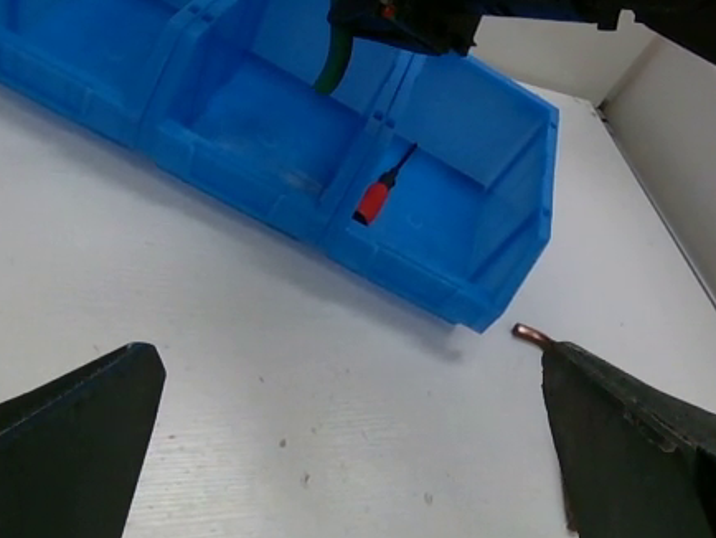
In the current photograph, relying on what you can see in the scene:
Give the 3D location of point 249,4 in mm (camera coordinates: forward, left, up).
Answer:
(543, 90, 220)

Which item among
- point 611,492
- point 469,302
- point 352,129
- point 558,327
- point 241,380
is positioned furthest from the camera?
point 352,129

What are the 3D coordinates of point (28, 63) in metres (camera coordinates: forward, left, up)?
(0.457, 0.231, 0.144)

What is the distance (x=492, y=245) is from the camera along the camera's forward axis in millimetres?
563

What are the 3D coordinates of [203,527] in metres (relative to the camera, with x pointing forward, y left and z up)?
(0.365, 0.088, -0.147)

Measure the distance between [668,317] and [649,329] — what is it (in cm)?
4.7

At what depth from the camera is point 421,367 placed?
50.4cm

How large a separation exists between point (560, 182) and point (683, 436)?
71.5 centimetres

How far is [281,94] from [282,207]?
0.633 ft

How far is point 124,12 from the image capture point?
0.60 metres

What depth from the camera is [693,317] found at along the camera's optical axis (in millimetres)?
716

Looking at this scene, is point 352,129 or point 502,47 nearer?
point 352,129

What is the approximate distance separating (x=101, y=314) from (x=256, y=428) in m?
0.12

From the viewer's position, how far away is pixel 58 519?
0.10 metres

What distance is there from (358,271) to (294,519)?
0.20m

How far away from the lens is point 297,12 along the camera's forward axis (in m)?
0.61

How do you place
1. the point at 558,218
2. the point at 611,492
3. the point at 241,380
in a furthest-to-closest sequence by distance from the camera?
the point at 558,218, the point at 241,380, the point at 611,492

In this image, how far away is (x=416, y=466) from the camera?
44.8 centimetres

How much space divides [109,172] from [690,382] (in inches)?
22.69

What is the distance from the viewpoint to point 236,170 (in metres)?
0.47

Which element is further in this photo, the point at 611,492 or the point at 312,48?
the point at 312,48

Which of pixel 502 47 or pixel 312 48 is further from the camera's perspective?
pixel 502 47

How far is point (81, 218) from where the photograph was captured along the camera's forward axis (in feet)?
1.49
